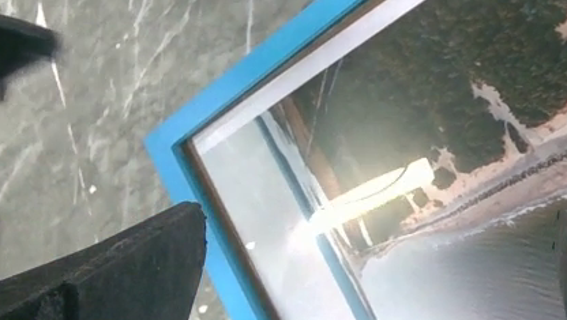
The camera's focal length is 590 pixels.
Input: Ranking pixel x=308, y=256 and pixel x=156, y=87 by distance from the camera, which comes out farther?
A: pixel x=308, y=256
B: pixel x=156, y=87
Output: B
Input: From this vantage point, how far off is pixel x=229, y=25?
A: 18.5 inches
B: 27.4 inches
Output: A
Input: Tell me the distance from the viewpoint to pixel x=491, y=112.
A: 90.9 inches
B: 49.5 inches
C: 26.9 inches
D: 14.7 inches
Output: D
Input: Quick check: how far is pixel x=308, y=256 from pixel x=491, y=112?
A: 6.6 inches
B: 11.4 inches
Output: A
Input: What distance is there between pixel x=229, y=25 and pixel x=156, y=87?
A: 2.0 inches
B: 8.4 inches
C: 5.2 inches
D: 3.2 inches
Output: D
